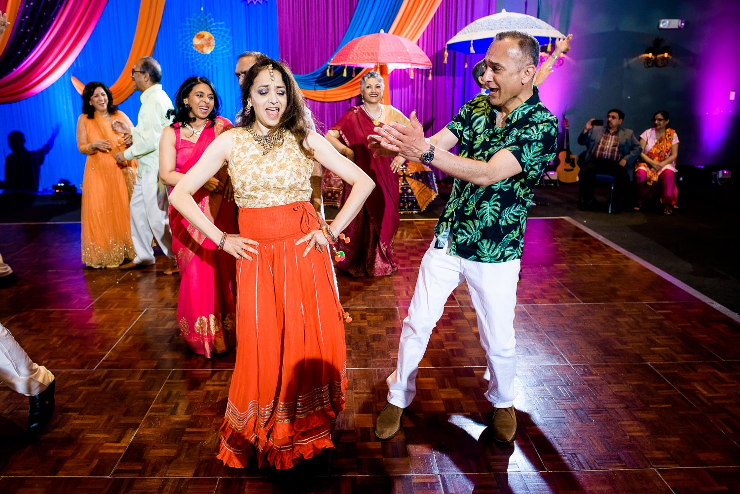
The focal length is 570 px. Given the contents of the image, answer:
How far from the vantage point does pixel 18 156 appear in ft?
26.7

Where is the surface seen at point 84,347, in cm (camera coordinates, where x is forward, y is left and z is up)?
(331, 166, -58)

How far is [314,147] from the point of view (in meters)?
2.17

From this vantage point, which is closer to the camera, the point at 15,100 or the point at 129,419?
the point at 129,419

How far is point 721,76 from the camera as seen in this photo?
916 centimetres

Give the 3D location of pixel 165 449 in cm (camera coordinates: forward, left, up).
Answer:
(239, 86, -85)

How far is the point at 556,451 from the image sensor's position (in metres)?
2.38

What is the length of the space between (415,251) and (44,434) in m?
3.41

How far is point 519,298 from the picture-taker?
4.03m

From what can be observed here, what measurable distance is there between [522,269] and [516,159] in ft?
9.10

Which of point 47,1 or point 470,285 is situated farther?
point 47,1

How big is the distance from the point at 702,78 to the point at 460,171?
9.13m

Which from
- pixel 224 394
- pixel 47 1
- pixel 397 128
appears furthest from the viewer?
pixel 47 1

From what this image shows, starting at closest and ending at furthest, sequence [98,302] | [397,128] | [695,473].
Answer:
1. [397,128]
2. [695,473]
3. [98,302]

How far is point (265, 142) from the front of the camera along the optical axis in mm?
2117

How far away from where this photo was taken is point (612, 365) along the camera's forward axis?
3.07 meters

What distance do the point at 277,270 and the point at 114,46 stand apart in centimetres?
714

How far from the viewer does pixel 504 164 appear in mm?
2000

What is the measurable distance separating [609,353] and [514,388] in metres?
0.94

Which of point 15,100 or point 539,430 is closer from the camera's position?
point 539,430

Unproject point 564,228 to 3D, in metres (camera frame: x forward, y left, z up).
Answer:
(6.03, -2.05, 0.20)

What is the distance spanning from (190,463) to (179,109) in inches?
71.3

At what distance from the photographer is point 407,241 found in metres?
5.59
